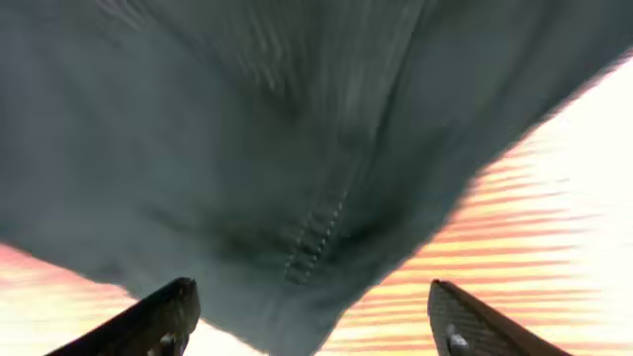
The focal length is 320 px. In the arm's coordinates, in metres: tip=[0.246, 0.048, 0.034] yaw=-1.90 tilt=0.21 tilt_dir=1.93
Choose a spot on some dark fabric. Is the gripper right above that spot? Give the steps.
Dark fabric: at (249, 139)
Going straight down, the gripper lands at: (332, 200)
Gap right in the picture ≈ -0.034 m
Gap up in the picture ≈ 0.025 m
Picture right, in the arm's axes = (cos(yaw), sin(yaw)) = (cos(-1.90), sin(-1.90)) = (-0.323, -0.946)
Picture up, in the arm's axes = (-sin(yaw), cos(yaw)) = (0.946, -0.323)
Move = gap right * picture right + gap up * picture up = -0.034 * (-0.323, -0.946) + 0.025 * (0.946, -0.323) = (0.035, 0.024) m
New position = tip + move = (0.246, 0.048) + (0.035, 0.024) = (0.281, 0.072) m
Length of the move = sqrt(0.035^2 + 0.024^2) = 0.042 m
Lined up (within 0.02 m)? 0.042 >= 0.02, so no
